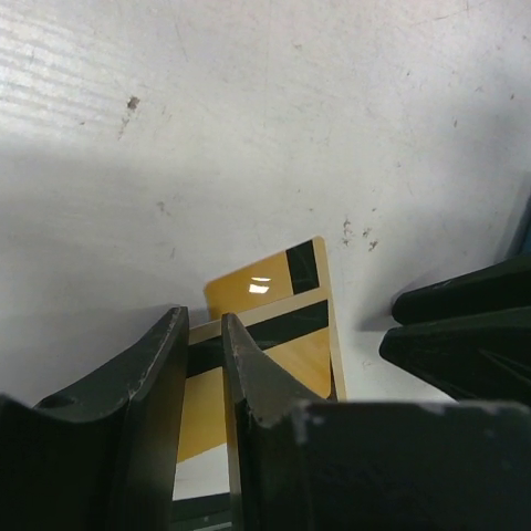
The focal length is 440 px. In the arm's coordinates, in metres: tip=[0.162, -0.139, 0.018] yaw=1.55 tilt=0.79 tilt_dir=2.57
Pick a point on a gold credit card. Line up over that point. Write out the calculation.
Gold credit card: at (290, 321)
Where the gripper would land: (195, 314)
Offset right in the image ≈ 0.041 m
Offset up in the image ≈ -0.009 m
Image right, in the arm's axes = (cos(yaw), sin(yaw)) = (cos(1.55), sin(1.55)) = (0.021, 1.000)
Image up, in the arm's axes = (-sin(yaw), cos(yaw)) = (-1.000, 0.021)
Move = offset right * image right + offset up * image up = 0.041 * (0.021, 1.000) + (-0.009) * (-1.000, 0.021) = (0.010, 0.041) m
Goal = tip + move = (0.162, -0.139) + (0.010, 0.041) = (0.172, -0.098) m
Length of the move = sqrt(0.010^2 + 0.041^2) = 0.042 m
Lined up to begin with (within 0.02 m)? 0.042 >= 0.02, so no
